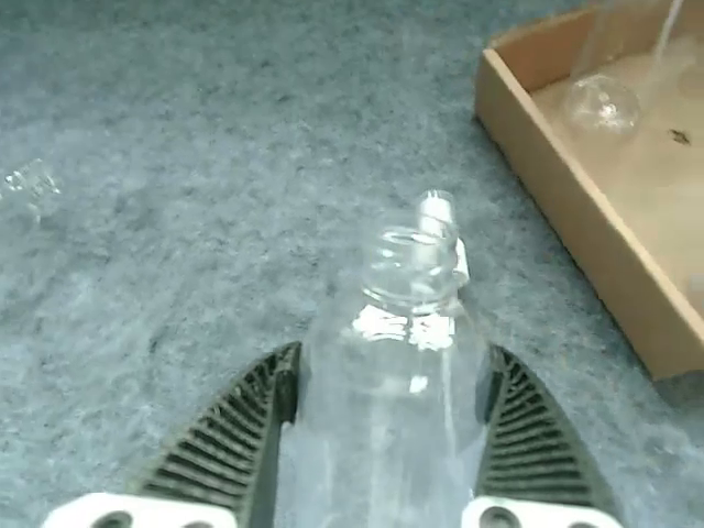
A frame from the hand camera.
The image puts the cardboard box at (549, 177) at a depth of 0.21 m.
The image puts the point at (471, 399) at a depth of 0.11 m.
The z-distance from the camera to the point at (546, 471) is 0.08 m.
